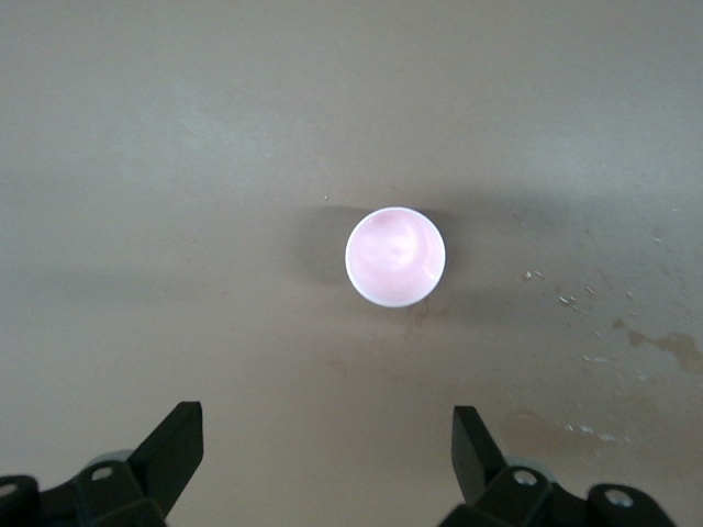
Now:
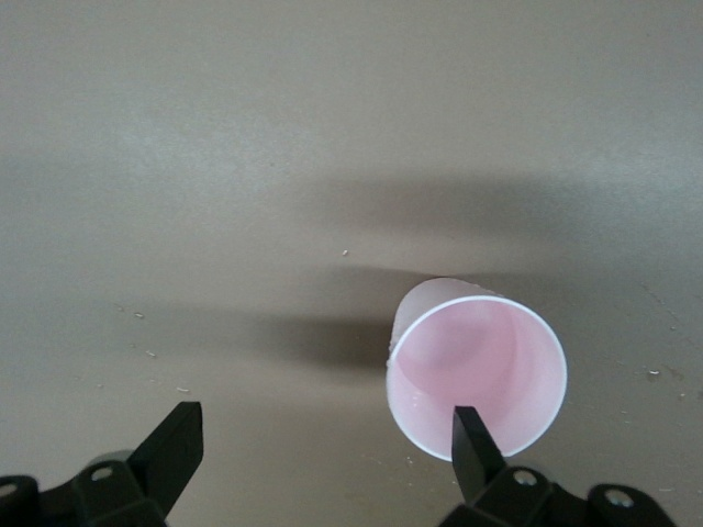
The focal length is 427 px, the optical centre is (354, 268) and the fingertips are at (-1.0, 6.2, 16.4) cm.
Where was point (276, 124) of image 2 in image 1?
[270, 116]
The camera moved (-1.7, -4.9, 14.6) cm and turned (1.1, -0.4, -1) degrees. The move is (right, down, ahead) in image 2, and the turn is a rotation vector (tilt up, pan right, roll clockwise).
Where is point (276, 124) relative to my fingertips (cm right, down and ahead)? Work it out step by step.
Same point in image 1: (270, 116)
Lens distortion: small, but there's too little parallax to triangulate reliably
Depth by eye ≈ 23.8 cm
Right of the camera = (x - centre x) · depth / focal length = (276 - 354) · 23.8 / 427 = -4.3 cm
Down from the camera = (y - centre y) · depth / focal length = (124 - 268) · 23.8 / 427 = -8.0 cm
Offset = (right, down, depth) - fingertips = (-4.3, -8.0, 23.8) - (-1.0, 6.2, 16.4) = (-3.3, -14.2, 7.4) cm
Between the fingers? no
